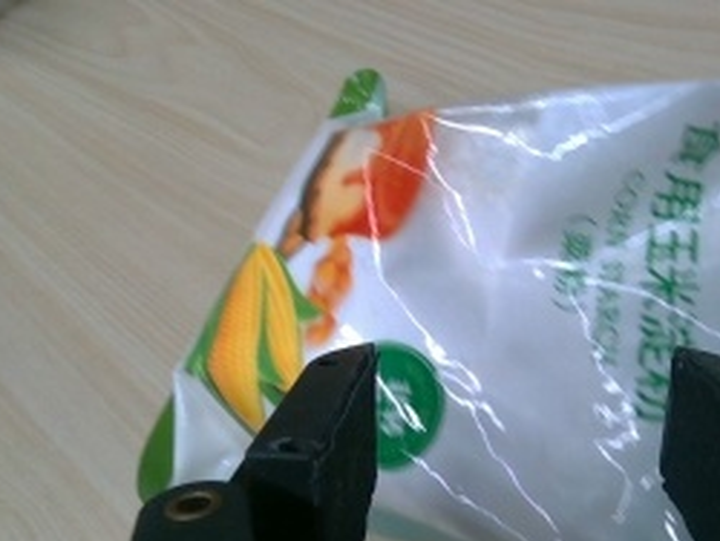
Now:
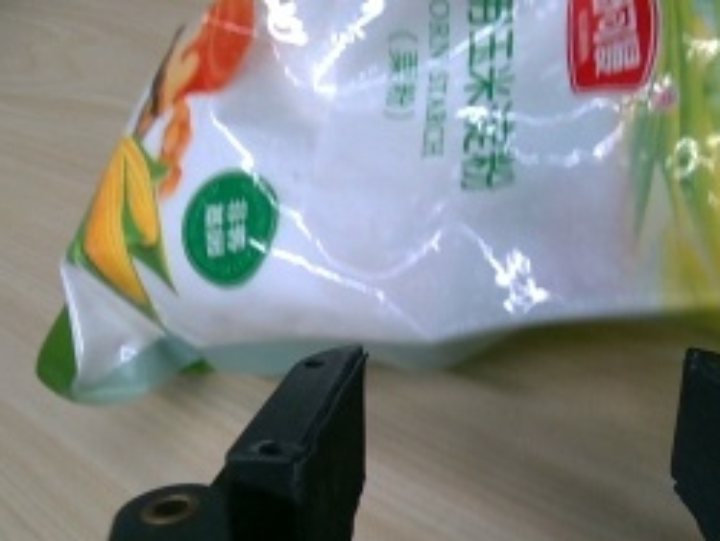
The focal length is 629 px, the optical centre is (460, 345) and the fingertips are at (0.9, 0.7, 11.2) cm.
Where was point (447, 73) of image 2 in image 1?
[623, 264]
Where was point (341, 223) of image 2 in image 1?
[509, 430]
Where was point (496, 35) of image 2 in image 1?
[679, 234]
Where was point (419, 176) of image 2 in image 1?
[591, 386]
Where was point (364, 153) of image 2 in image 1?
[534, 346]
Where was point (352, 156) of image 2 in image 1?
[522, 347]
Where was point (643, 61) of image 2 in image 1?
out of view
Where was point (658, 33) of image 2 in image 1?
out of view
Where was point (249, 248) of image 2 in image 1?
[409, 434]
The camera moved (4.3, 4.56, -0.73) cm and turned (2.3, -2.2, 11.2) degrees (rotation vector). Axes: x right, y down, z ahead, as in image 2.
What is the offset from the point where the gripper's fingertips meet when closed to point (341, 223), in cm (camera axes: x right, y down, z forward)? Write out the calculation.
Same point in image 1: (509, 430)
Lens distortion: small
Corrected for the turn = (509, 430) rotated by (-2.3, 2.2, -11.2) degrees = (552, 442)
Parallax in y = 442 − 223 = 219 px
Pixels from centre = 442 − 345 = 97 px
Depth = (focal length × move down − pixels from centre × move ahead) / parallax = (629 × 4.56 − 97 × (-0.73)) / 219 = (2868.24 − (-70.81)) / 219 = 2939.05 / 219 = 13.4 cm
Right of the camera = (x − centre x) × depth / focal length = (341 − 460) × 13.4 / 629 = -2.5 cm
Down from the camera = (y − centre y) × depth / focal length = (223 − 345) × 13.4 / 629 = -2.6 cm
From the fingertips = (right, down, depth) − fingertips = (-2.5, -2.6, 13.4) − (0.9, 0.7, 11.2) = (-3.4, -3.3, 2.2) cm
Between the fingers? no
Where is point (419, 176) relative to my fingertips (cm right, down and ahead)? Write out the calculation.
Same point in image 1: (591, 386)
Lens distortion: small
Corrected for the turn = (591, 386) rotated by (-2.3, 2.2, -11.2) degrees = (625, 383)
Parallax in y = 383 − 176 = 207 px
Pixels from centre = 383 − 345 = 38 px
Depth = (focal length × move down − pixels from centre × move ahead) / parallax = (629 × 4.56 − 38 × (-0.73)) / 207 = (2868.24 − (-27.74)) / 207 = 2895.98 / 207 = 14.0 cm
Right of the camera = (x − centre x) × depth / focal length = (419 − 460) × 14.0 / 629 = -0.9 cm
Down from the camera = (y − centre y) × depth / focal length = (176 − 345) × 14.0 / 629 = -3.8 cm
From the fingertips = (right, down, depth) − fingertips = (-0.9, -3.8, 14.0) − (0.9, 0.7, 11.2) = (-1.8, -4.5, 2.8) cm
Between the fingers? no
